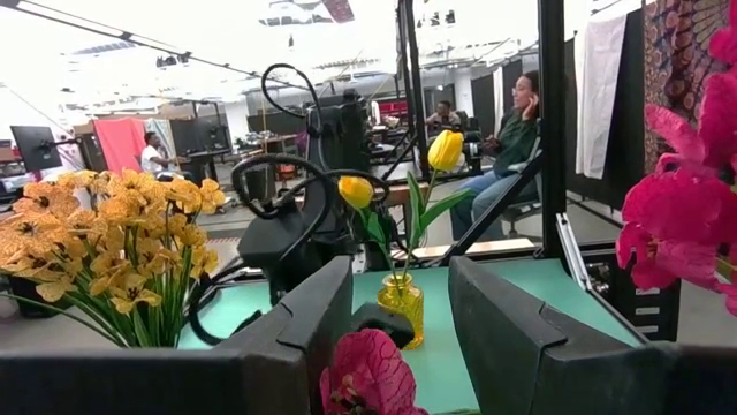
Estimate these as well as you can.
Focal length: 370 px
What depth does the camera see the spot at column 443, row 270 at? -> 0.79 m
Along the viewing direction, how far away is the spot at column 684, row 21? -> 2.37 m
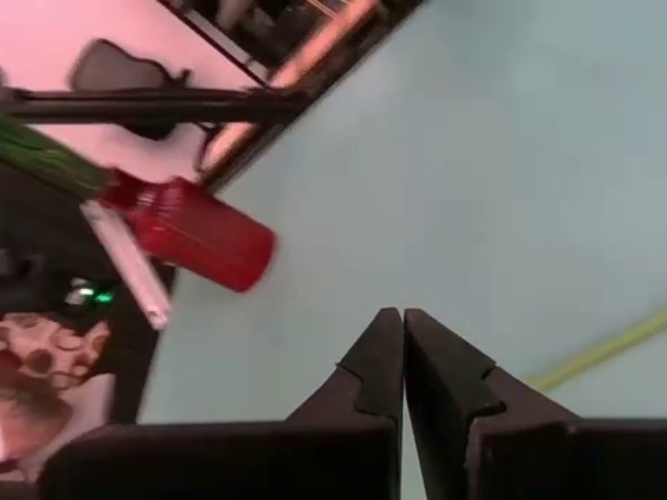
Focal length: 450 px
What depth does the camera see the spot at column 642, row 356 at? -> 0.14 m
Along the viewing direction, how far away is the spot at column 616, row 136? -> 0.18 m
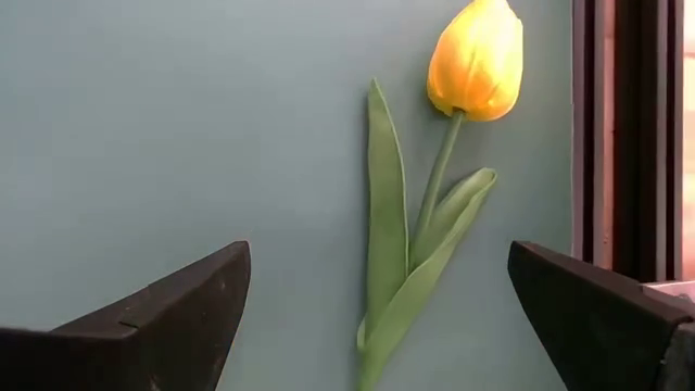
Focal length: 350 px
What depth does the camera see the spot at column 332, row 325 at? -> 0.14 m
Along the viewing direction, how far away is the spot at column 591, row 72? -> 0.19 m
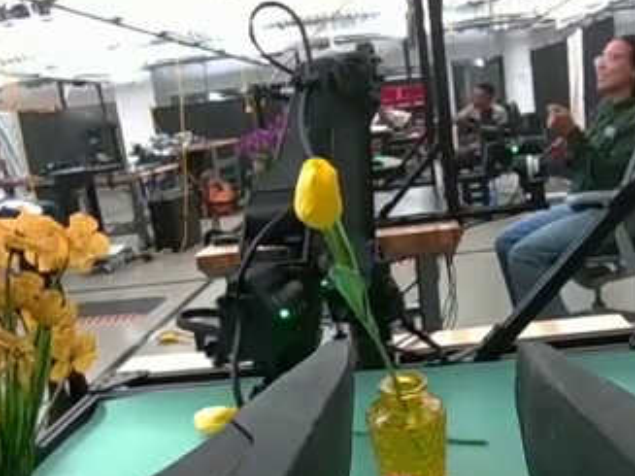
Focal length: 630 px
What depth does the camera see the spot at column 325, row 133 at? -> 0.67 m
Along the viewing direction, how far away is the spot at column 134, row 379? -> 0.90 m
